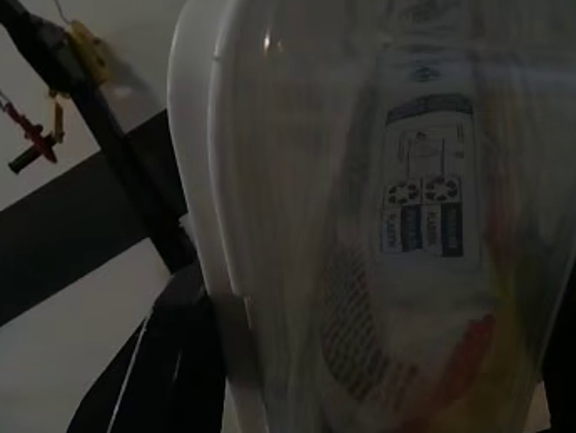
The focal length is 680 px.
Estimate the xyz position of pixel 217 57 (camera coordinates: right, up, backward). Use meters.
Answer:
(-0.008, 0.018, -0.076)

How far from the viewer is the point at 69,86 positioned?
824 millimetres

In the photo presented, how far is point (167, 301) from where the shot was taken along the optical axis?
9.3cm

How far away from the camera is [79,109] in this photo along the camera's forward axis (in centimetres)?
84.3

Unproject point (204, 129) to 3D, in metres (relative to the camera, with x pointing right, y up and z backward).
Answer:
(-0.009, 0.010, -0.077)

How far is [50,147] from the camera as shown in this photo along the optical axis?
897mm

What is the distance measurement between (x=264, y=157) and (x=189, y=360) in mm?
26

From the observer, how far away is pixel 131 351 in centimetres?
8.3

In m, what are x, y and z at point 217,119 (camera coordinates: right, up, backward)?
(-0.008, 0.011, -0.077)

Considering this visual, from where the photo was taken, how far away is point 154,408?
75 mm

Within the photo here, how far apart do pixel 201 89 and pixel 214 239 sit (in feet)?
0.061

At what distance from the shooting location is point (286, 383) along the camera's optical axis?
10.0 centimetres

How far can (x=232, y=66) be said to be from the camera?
0.249 feet

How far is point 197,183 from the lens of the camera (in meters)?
0.080
